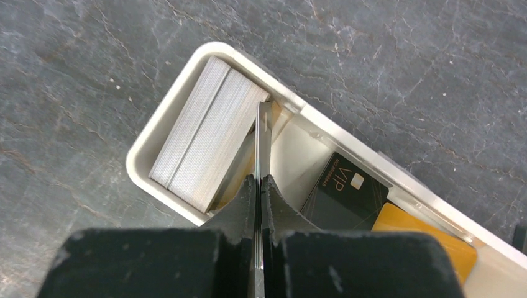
Prompt: The white tray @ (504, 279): left or right of the hand? Use a full sentence.
Response: Relative to my fingers, the white tray is on my right.

Prompt: How much do the fingers need to go left or right to get in line with the black VIP card (mm)? Use a full sentence.
Response: Compared with the fingertips, the black VIP card sits off to the side by 65mm right.

Prompt: How far should the end effector advance along its axis to be level with the black VIP card (mm)? Use a full sentence.
Response: Measured along the approach axis, the fingertips are short of the black VIP card by 18mm.

